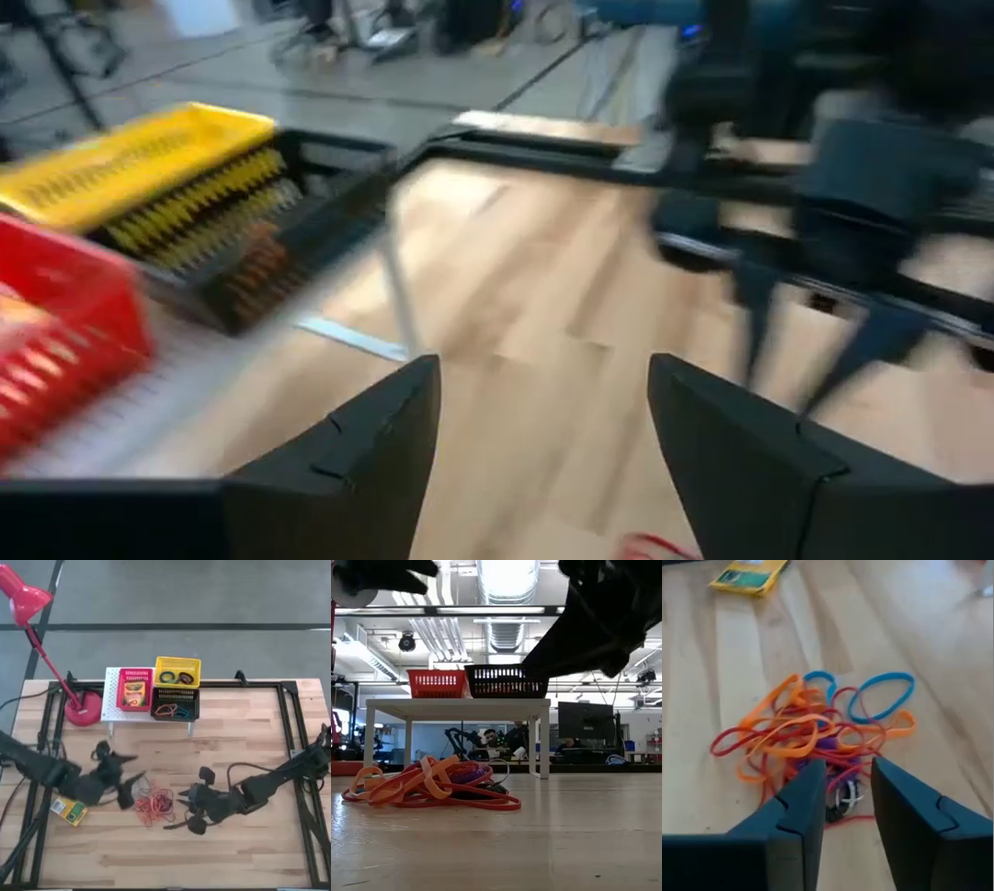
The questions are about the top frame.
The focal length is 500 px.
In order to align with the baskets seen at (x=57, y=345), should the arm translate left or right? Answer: Left
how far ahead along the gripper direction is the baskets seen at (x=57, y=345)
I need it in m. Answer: Approximately 0.101 m
